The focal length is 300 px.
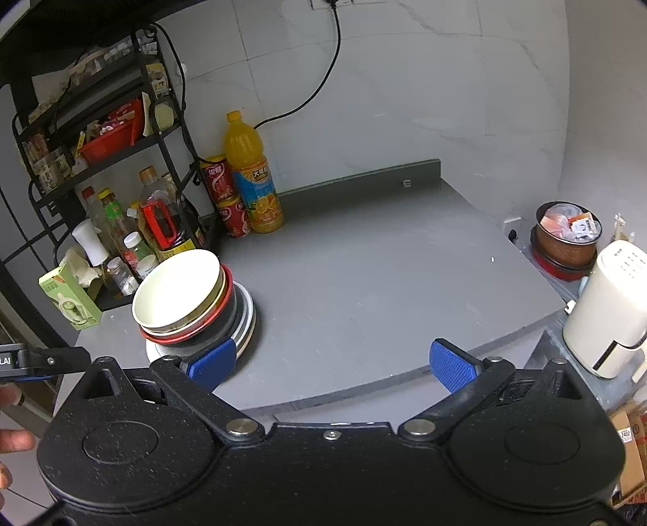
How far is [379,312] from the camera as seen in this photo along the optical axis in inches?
17.78

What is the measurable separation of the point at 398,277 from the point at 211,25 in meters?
0.641

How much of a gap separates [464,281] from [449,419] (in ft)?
1.477

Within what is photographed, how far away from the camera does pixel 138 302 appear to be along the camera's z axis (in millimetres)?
379

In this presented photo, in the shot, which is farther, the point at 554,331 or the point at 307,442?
the point at 554,331

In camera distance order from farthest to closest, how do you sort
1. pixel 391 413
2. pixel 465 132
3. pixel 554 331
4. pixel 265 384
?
pixel 465 132
pixel 554 331
pixel 391 413
pixel 265 384

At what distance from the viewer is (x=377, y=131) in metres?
0.667

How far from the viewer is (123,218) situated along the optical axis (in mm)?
542

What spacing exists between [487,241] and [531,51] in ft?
2.065

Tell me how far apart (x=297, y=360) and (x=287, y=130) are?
1.632ft

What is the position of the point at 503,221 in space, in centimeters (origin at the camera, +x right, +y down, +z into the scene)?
(59.7, -15.1, 90.9)

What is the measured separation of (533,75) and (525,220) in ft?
1.720

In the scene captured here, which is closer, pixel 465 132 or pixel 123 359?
pixel 123 359

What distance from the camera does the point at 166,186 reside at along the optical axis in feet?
1.626

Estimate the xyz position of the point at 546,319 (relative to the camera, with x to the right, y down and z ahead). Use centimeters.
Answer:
(33.6, 8.5, 37.4)

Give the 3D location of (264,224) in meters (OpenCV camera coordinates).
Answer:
(-0.152, -0.091, 0.668)

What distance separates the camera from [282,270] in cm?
57.2

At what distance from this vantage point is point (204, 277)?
413mm

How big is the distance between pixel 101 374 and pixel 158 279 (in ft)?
1.352

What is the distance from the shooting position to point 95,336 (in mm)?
520

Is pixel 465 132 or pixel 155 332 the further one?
pixel 465 132

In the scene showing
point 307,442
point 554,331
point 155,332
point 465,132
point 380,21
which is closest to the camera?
point 307,442

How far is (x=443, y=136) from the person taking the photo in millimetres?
696
